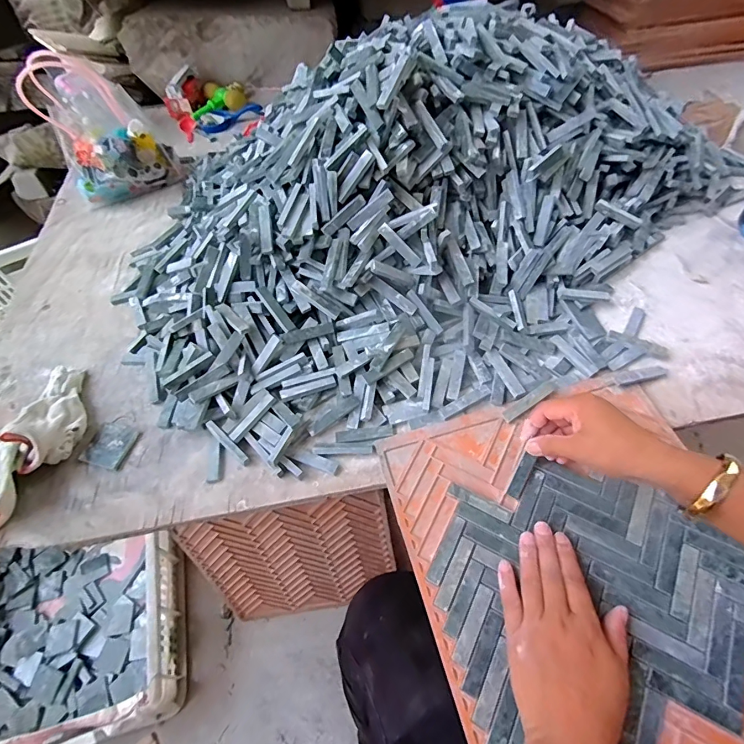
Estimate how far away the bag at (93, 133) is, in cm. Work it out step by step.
Endpoints: (45, 50), (140, 196)
Physical size ≈ 27.1 cm
Apparent size = √((140 - 45)² + (196 - 50)²) = 174 px
Focal length ≈ 430 px
Depth = focal length · physical size / apparent size = 430 · 27.1 / 174 = 67.0 cm
